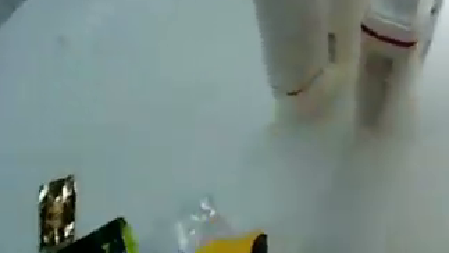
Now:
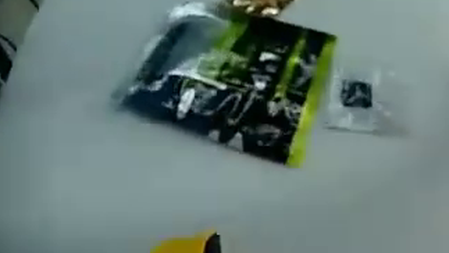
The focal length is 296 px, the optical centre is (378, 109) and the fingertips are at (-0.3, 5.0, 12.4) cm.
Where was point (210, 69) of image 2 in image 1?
out of view
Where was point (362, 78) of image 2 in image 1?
[170, 252]
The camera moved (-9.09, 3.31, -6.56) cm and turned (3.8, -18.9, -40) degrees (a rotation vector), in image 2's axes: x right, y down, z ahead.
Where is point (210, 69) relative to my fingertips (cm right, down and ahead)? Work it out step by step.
In image 1: out of view, so can't triangulate
Estimated depth ≈ 19.2 cm
Right of the camera ≈ -12.4 cm
Down from the camera ≈ -2.9 cm
From the fingertips = (right, down, depth) − fingertips = (-12.4, -2.9, 19.2) − (-0.3, 5.0, 12.4) = (-12.1, -7.9, 6.8) cm
Between the fingers? no
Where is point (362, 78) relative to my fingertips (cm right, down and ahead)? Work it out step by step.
In image 1: (170, 252)
Lens distortion: too large to triangulate
Estimated depth ≈ 22.7 cm
Right of the camera = (x − centre x) × depth ÷ focal length = (362 − 378) × 22.7 ÷ 296 = -1.2 cm
Down from the camera = (y − centre y) × depth ÷ focal length = (78 − 109) × 22.7 ÷ 296 = -2.4 cm
From the fingertips = (right, down, depth) − fingertips = (-1.2, -2.4, 22.7) − (-0.3, 5.0, 12.4) = (-0.9, -7.4, 10.3) cm
Between the fingers? no
